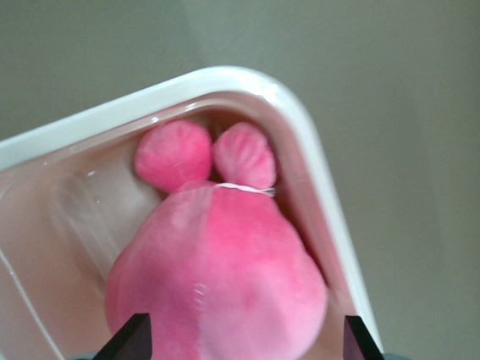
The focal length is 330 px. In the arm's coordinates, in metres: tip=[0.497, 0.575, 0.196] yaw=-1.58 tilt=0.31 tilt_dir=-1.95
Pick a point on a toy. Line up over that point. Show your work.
Toy: at (224, 277)
Going straight down, the gripper lands at: (234, 284)
Offset right in the image ≈ -0.005 m
Offset up in the image ≈ 0.005 m
Image right, in the arm's axes = (cos(yaw), sin(yaw)) = (cos(-1.58), sin(-1.58)) = (-0.009, -1.000)
Image up, in the arm's axes = (-sin(yaw), cos(yaw)) = (1.000, -0.009)
Move = offset right · image right + offset up · image up = -0.005 · (-0.009, -1.000) + 0.005 · (1.000, -0.009) = (0.005, 0.005) m
Goal = tip + move = (0.497, 0.575) + (0.005, 0.005) = (0.502, 0.580) m
Length of the move = √(0.005² + 0.005²) = 0.007 m
Lined up before moving (within 0.02 m)? 0.007 < 0.02, so yes
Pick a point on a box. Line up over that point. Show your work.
Box: at (74, 201)
Going straight down, the gripper lands at: (234, 284)
Offset right in the image ≈ -0.121 m
Offset up in the image ≈ 0.033 m
Image right, in the arm's axes = (cos(yaw), sin(yaw)) = (cos(-1.58), sin(-1.58)) = (-0.009, -1.000)
Image up, in the arm's axes = (-sin(yaw), cos(yaw)) = (1.000, -0.009)
Move = offset right · image right + offset up · image up = -0.121 · (-0.009, -1.000) + 0.033 · (1.000, -0.009) = (0.034, 0.121) m
Goal = tip + move = (0.497, 0.575) + (0.034, 0.121) = (0.531, 0.696) m
Length of the move = √(0.034² + 0.121²) = 0.126 m
Lined up before moving (within 0.02 m)? 0.126 ≥ 0.02, so no
